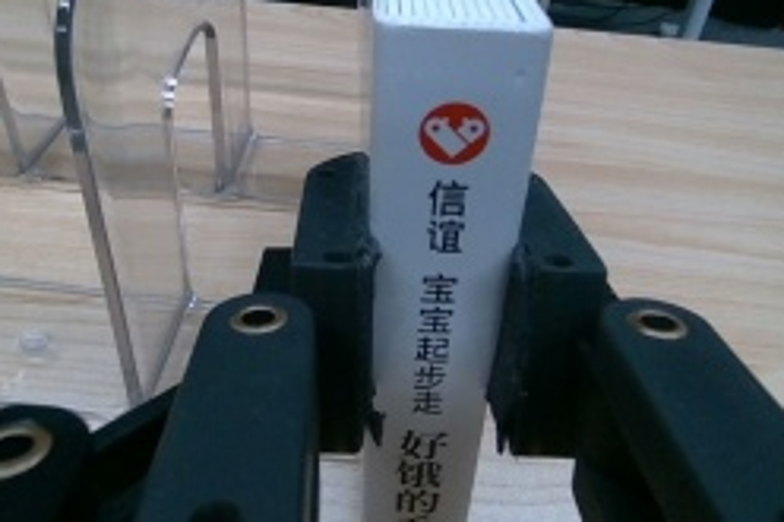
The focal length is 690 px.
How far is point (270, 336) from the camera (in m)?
0.07
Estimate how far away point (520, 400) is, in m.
0.08
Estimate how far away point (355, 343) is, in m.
0.08
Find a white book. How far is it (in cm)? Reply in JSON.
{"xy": [463, 26], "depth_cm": 6.4}
